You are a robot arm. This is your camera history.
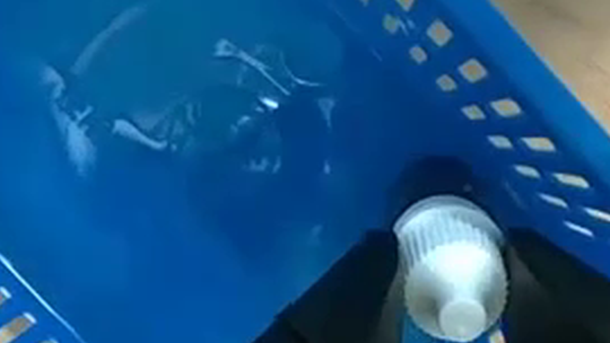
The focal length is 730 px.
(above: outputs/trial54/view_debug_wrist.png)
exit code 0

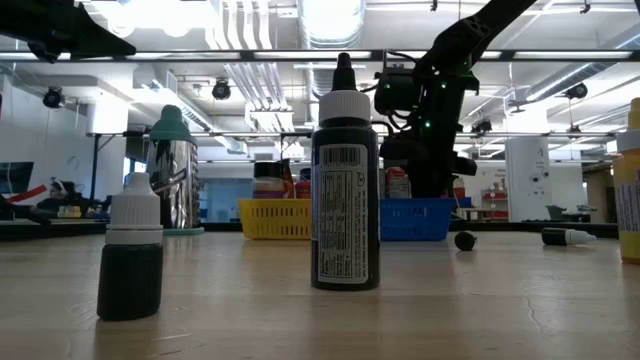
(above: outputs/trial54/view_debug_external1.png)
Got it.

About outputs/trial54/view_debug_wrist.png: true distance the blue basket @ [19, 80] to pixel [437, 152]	8.4cm
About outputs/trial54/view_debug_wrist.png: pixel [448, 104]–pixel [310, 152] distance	2.9cm
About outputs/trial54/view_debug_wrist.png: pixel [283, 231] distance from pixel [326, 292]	6.4cm
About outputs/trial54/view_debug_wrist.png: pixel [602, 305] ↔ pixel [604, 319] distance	0.4cm
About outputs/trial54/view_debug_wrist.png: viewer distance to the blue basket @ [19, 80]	15.2cm
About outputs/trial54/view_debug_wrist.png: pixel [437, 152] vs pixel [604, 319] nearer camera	Pixel [604, 319]
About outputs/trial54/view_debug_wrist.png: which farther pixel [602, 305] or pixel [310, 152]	Pixel [310, 152]
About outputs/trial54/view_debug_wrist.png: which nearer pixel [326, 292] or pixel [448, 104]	Pixel [326, 292]
